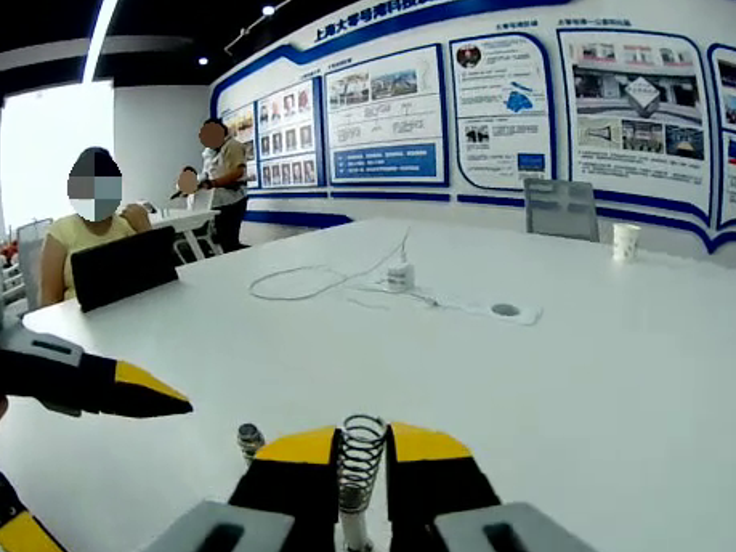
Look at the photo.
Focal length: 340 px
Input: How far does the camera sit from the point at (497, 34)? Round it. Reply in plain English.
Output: Measured from the camera, the point at (497, 34) is 166 cm away.
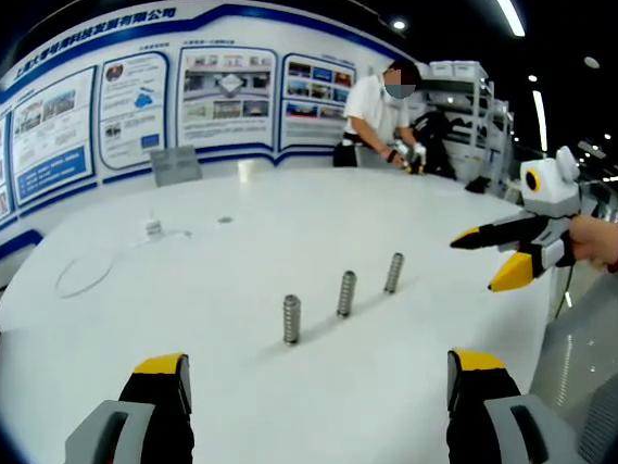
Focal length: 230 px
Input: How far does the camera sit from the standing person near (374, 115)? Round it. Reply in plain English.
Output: Measured from the camera, the standing person near (374, 115) is 135 cm away.
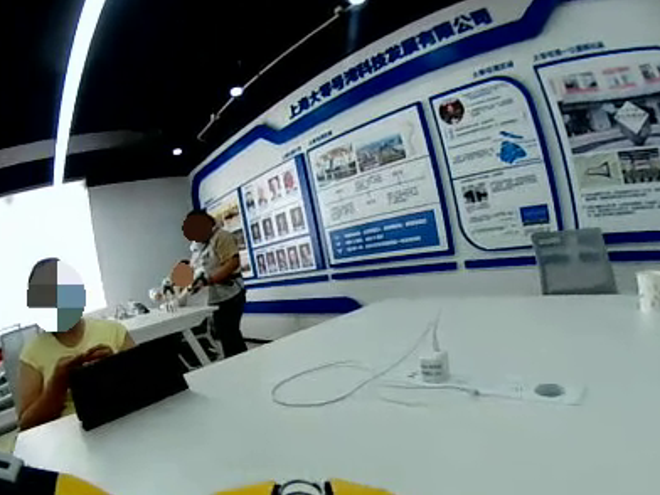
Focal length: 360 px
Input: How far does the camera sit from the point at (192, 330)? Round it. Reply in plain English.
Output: Measured from the camera, the point at (192, 330) is 217 cm away.
